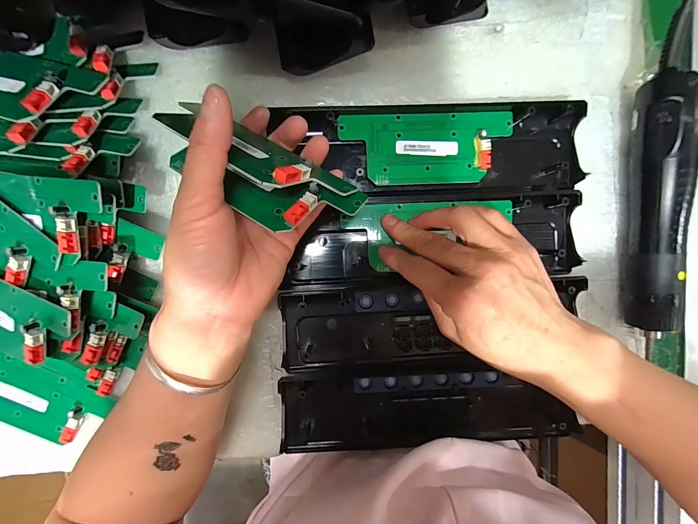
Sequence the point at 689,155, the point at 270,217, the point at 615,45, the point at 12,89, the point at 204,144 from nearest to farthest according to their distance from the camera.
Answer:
1. the point at 204,144
2. the point at 270,217
3. the point at 12,89
4. the point at 689,155
5. the point at 615,45

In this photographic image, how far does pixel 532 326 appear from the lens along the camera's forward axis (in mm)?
181

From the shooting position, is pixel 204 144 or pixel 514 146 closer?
pixel 204 144

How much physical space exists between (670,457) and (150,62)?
45.0cm

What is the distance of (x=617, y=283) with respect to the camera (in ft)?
0.878

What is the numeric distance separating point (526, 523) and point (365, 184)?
23.0 cm

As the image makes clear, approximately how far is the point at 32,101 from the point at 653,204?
1.458 ft

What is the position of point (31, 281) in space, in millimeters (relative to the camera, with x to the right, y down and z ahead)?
(-219, 14, 212)

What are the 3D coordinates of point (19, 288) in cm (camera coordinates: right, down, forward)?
(-21.8, 1.8, 20.3)

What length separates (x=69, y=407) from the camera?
248 millimetres

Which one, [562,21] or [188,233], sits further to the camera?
[562,21]

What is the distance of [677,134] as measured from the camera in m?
0.225

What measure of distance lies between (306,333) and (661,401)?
0.769 feet

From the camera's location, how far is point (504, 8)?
0.250 m

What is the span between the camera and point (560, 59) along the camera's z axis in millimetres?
253

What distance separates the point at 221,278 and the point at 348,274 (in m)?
0.113

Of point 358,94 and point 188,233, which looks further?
point 358,94

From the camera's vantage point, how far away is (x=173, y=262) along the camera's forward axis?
155 mm

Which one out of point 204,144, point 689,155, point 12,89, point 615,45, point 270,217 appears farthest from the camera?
point 615,45

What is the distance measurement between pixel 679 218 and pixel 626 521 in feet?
1.179

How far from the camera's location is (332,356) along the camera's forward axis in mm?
257

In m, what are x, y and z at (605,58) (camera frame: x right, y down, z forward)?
(0.216, -0.171, 0.256)

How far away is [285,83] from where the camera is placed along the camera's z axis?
24.6 cm
